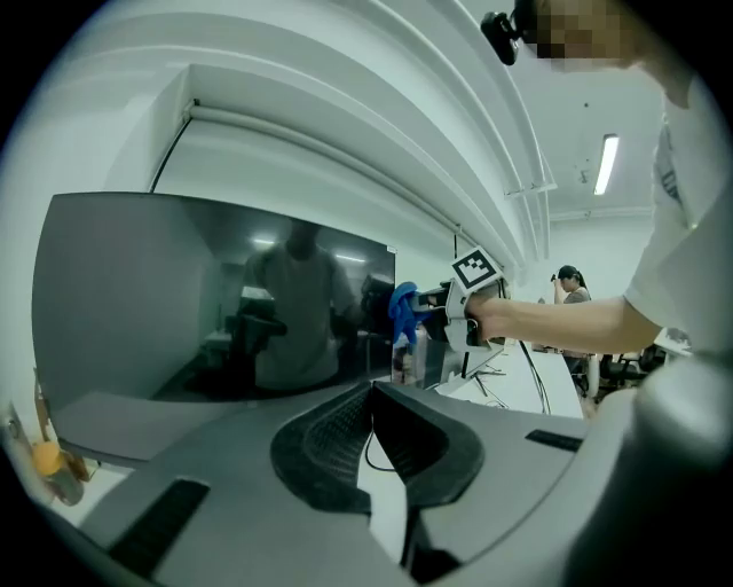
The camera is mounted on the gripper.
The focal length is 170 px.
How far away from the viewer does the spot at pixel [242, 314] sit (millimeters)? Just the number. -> 188
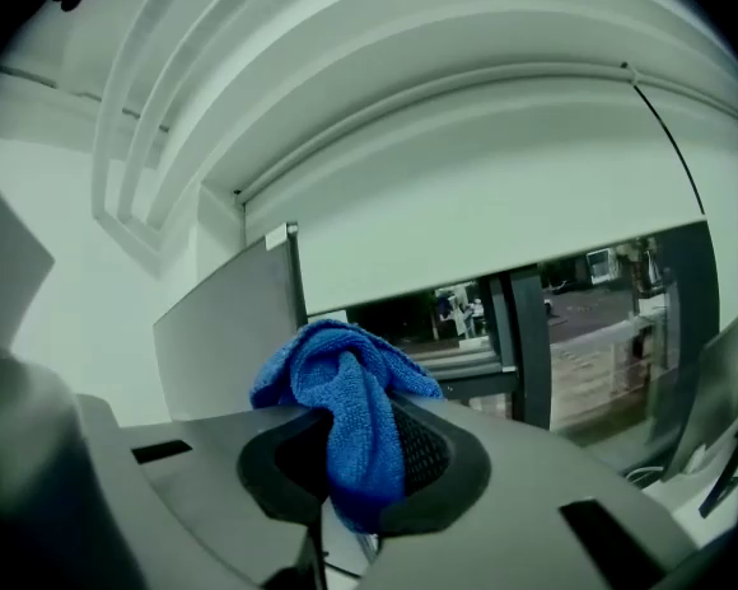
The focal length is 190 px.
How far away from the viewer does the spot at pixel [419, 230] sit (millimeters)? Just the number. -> 474
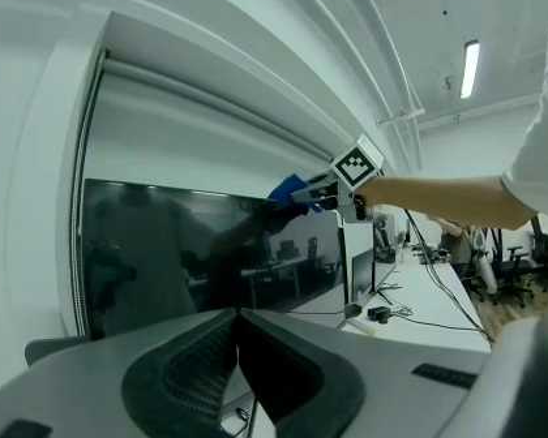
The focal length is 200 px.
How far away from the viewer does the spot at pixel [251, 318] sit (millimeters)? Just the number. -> 99
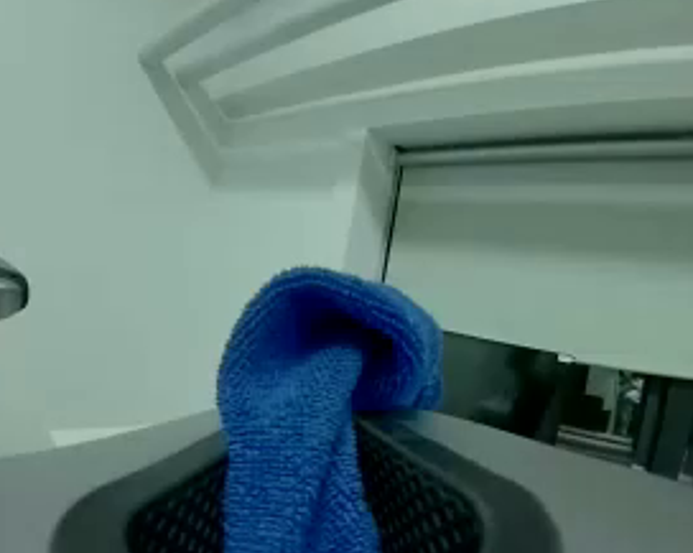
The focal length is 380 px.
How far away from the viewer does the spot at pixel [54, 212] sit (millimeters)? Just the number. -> 1167
